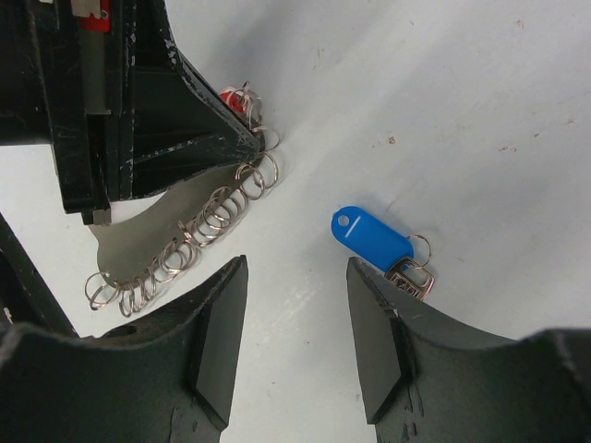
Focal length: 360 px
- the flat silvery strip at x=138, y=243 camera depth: 9.7 inches.
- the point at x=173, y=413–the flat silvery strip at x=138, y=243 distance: 7.9 inches.
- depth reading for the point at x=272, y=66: 8.8 inches.
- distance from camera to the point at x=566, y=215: 6.9 inches.
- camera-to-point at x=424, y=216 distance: 7.7 inches.
